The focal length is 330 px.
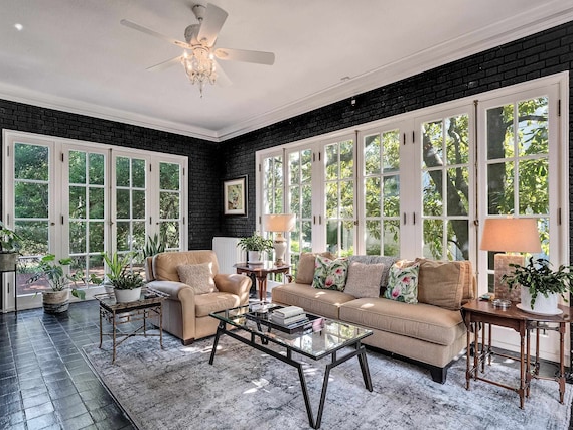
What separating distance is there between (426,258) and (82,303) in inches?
186

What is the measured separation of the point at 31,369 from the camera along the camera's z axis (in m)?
2.70

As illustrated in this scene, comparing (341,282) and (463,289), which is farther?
(341,282)

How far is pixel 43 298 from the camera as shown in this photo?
4.32m

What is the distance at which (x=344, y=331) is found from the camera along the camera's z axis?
95.8 inches

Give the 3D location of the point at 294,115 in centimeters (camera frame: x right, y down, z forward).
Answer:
(12, -151, 503)

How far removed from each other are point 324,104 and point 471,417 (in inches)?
150

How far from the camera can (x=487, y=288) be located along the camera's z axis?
10.6 feet

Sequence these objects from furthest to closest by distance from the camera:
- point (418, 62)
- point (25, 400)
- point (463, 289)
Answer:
point (418, 62), point (463, 289), point (25, 400)

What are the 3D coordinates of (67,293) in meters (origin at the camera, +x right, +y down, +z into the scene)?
(-2.96, 1.07, 4.45)

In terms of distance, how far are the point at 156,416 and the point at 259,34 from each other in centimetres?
313

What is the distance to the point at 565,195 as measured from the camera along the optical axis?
274 cm

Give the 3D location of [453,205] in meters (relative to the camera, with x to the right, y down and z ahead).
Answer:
(1.71, -0.09, 3.42)

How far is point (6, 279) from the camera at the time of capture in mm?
4305

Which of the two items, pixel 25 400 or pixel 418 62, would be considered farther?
pixel 418 62

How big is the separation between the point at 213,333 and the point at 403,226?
2.37 m

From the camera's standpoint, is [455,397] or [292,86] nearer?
[455,397]

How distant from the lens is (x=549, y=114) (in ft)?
9.39

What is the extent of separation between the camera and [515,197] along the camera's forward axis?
3.05m

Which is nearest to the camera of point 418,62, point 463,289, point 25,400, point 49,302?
point 25,400

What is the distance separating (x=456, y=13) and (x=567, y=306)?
2.44m

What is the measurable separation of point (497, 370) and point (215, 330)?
8.36ft

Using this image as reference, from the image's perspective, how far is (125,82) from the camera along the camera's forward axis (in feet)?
13.4
